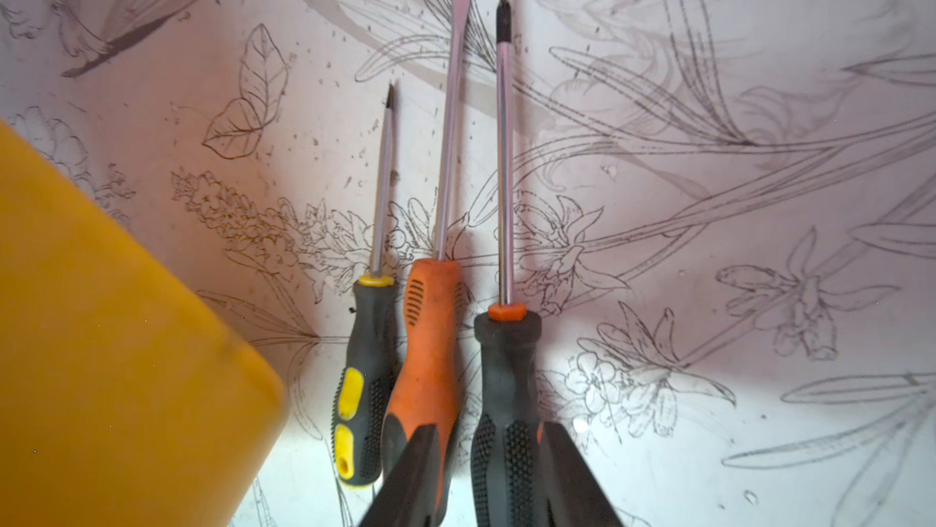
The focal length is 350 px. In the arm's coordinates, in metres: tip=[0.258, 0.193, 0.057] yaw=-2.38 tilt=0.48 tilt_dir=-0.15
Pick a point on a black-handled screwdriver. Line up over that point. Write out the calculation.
Black-handled screwdriver: pixel (504, 351)
Where the gripper would land: (513, 399)
Error right in the image ≈ -0.003 m
Error up in the image ≈ 0.015 m
Image right, in the arm's axes = (cos(yaw), sin(yaw)) = (cos(-2.38), sin(-2.38)) = (-0.724, -0.690)
Image up, in the arm's axes = (-sin(yaw), cos(yaw)) = (0.690, -0.724)
Move = error right · image right + error up · image up = -0.003 · (-0.724, -0.690) + 0.015 · (0.690, -0.724) = (0.013, -0.009) m
Target = tip + move = (0.258, 0.193) + (0.013, -0.009) = (0.271, 0.184) m
Distance to move = √(0.013² + (-0.009)²) = 0.016 m
Lined up before moving (within 0.02 m)? 0.016 < 0.02, so yes
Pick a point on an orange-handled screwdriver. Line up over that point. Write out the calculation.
Orange-handled screwdriver: pixel (429, 351)
Where the gripper would land: (513, 399)
Error right in the image ≈ -0.032 m
Error up in the image ≈ 0.011 m
Image right, in the arm's axes = (cos(yaw), sin(yaw)) = (cos(-2.38), sin(-2.38)) = (-0.724, -0.690)
Image up, in the arm's axes = (-sin(yaw), cos(yaw)) = (0.690, -0.724)
Move = error right · image right + error up · image up = -0.032 · (-0.724, -0.690) + 0.011 · (0.690, -0.724) = (0.031, 0.014) m
Target = tip + move = (0.258, 0.193) + (0.031, 0.014) = (0.289, 0.207) m
Distance to move = √(0.031² + 0.014²) = 0.034 m
Lined up before moving (within 0.02 m)? 0.034 ≥ 0.02, so no
